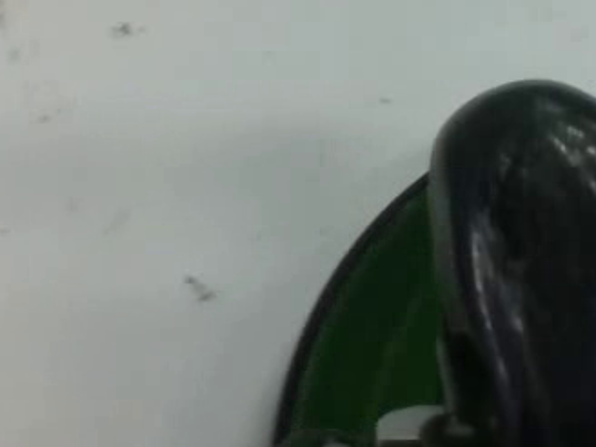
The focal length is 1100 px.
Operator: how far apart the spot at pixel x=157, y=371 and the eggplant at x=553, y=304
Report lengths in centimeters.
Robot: Straight line: 17.1 cm.
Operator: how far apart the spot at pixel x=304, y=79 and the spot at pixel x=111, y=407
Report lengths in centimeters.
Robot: Straight line: 11.4 cm.
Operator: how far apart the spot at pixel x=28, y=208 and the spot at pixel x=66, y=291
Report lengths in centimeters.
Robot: Straight line: 3.0 cm.
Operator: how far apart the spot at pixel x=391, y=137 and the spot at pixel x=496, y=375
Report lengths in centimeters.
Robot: Straight line: 18.5 cm.
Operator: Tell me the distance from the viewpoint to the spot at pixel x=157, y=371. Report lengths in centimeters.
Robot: Close to 30.7 cm.
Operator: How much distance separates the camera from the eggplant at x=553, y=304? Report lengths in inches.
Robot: Its depth is about 6.1 in.
